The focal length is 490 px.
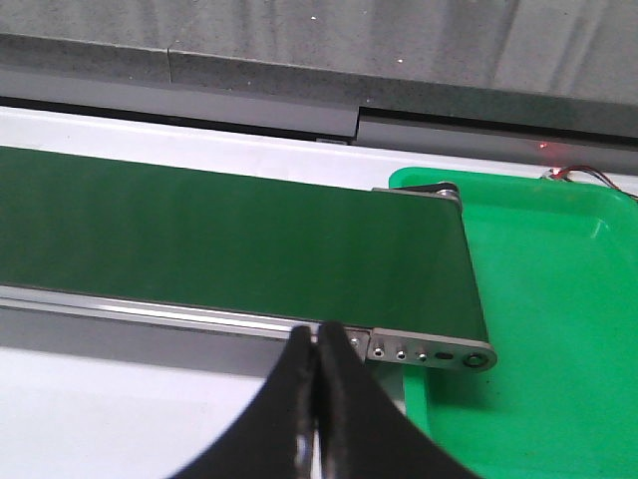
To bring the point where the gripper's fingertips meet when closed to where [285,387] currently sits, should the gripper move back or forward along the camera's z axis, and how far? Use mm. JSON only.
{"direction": "back", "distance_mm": 33}

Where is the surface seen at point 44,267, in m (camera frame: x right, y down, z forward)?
(-0.179, 0.026, 0.326)

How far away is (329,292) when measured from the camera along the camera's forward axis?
13.13 inches

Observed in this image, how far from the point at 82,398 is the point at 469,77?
487 millimetres

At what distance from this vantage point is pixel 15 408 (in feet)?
1.058

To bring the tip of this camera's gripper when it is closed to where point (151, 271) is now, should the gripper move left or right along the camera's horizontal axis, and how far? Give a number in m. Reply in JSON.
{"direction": "left", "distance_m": 0.114}

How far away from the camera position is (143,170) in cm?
41.8

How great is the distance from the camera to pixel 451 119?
1.908 feet

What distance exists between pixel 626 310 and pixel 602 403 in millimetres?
110

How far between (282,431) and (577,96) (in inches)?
22.75

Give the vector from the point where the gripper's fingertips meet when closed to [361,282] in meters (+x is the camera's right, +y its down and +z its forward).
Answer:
(0.029, 0.007, 0.227)

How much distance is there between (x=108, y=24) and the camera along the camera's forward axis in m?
0.586

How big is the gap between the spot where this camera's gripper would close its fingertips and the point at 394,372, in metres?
0.266

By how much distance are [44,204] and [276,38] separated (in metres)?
0.340

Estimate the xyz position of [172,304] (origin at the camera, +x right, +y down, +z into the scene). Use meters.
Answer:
(-0.091, 0.049, 0.315)

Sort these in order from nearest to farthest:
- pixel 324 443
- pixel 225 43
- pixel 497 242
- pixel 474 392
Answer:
pixel 324 443, pixel 474 392, pixel 497 242, pixel 225 43

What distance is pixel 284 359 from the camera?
3.66 inches

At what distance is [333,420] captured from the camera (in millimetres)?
84

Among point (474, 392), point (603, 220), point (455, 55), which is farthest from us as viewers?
point (455, 55)

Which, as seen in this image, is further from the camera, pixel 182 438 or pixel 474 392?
pixel 474 392

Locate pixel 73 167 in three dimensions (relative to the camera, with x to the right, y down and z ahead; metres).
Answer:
(-0.202, -0.051, 0.412)

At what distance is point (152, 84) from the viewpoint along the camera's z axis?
56.4 cm

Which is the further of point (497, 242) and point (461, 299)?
point (497, 242)

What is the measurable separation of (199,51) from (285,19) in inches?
6.21

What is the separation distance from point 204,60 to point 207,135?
0.093m

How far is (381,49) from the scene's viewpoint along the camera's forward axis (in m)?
0.594

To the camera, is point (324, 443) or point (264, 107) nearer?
point (324, 443)
